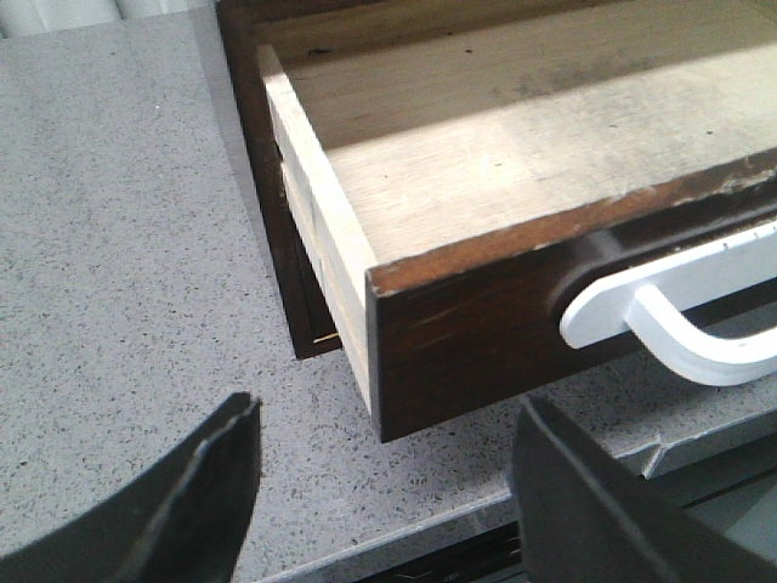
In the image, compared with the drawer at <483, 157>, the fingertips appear lower.
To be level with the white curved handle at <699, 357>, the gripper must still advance 42 millimeters.
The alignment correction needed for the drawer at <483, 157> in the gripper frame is 48 millimeters right and 21 millimeters up.
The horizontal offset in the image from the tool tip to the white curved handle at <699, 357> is 82 millimeters right.
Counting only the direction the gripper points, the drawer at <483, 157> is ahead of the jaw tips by 187 millimeters.
